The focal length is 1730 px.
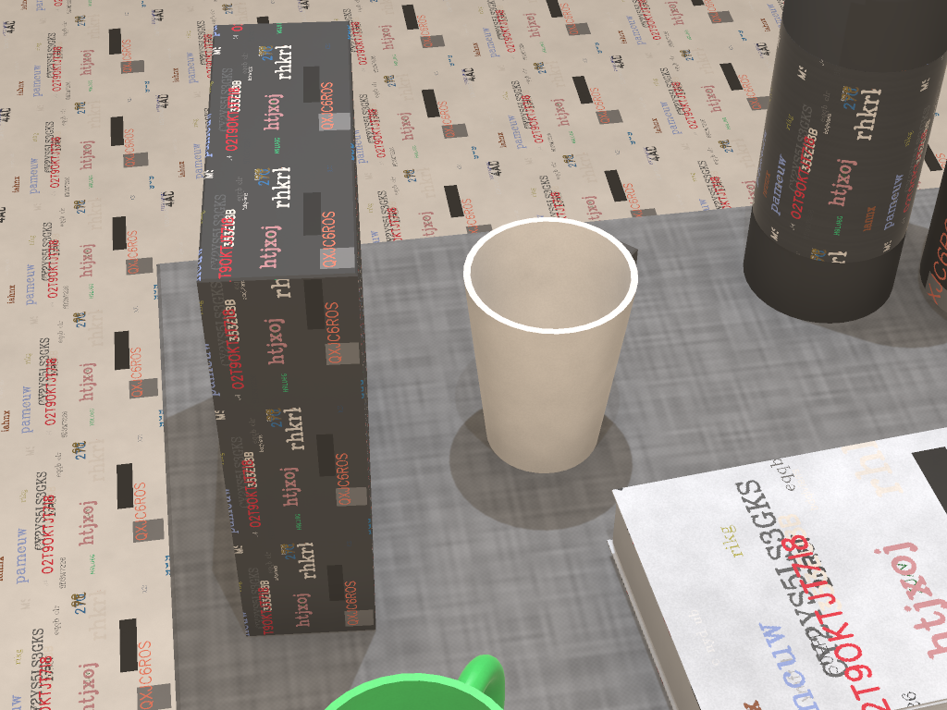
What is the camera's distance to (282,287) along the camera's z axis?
58.2cm

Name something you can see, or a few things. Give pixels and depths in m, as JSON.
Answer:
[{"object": "box", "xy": [289, 324], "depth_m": 0.594}]

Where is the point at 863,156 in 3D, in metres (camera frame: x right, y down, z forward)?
(0.176, -0.090, 0.782)

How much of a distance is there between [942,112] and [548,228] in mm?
1403

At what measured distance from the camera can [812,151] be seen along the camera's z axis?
788 millimetres

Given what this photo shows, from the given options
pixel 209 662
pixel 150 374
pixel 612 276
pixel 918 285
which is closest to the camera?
pixel 209 662

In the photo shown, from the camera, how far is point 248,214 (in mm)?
602

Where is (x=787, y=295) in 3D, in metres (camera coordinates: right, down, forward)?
(0.154, -0.029, 0.851)

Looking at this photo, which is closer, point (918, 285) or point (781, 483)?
point (781, 483)

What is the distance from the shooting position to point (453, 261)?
34.87 inches

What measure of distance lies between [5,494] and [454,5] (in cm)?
91.7

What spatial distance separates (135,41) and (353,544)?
1.57 m

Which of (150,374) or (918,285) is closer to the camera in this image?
(918,285)

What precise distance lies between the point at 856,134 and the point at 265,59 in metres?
0.27

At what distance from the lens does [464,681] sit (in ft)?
1.94

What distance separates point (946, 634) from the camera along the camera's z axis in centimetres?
67.9

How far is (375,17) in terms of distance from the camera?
2.17 meters

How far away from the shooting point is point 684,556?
0.71 m
